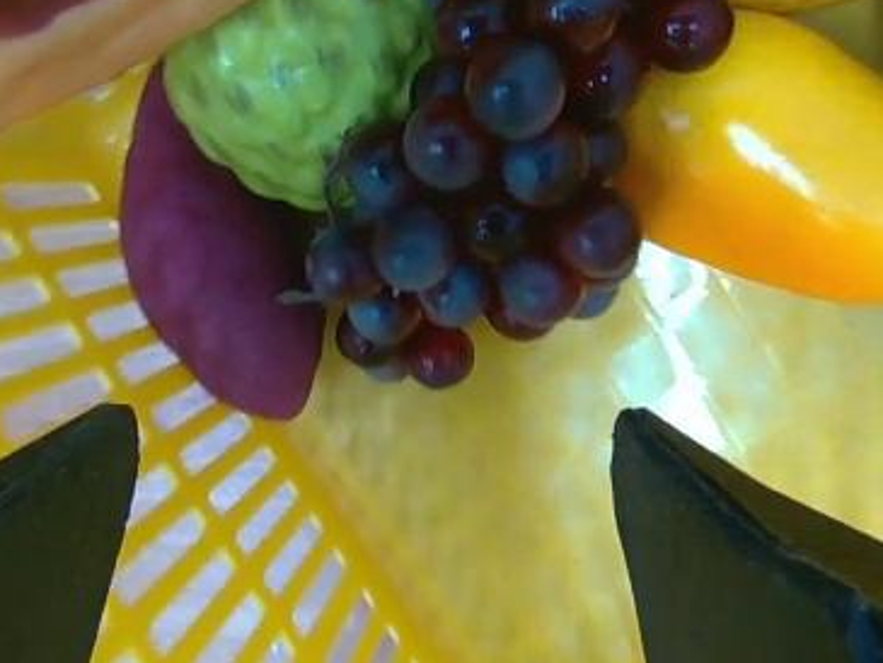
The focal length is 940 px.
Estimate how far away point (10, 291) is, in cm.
23.5
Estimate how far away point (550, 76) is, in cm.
18.6
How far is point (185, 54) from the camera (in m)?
0.22
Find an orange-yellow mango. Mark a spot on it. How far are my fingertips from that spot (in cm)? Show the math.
Where the fingertips would meet: at (370, 434), depth ≈ 14.9 cm
Orange-yellow mango: at (818, 173), depth ≈ 21.1 cm
Ahead = object depth − fingertip depth = 21.1 − 14.9 = 6.2 cm
Right of the fingertips ≈ 9.8 cm
Down from the fingertips ≈ -5.1 cm
Straight-line distance = √(ahead² + right² + down²) = √(6.2² + 9.8² + (-5.1)²) = 12.7 cm
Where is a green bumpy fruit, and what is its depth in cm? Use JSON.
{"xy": [279, 64], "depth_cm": 21.7}
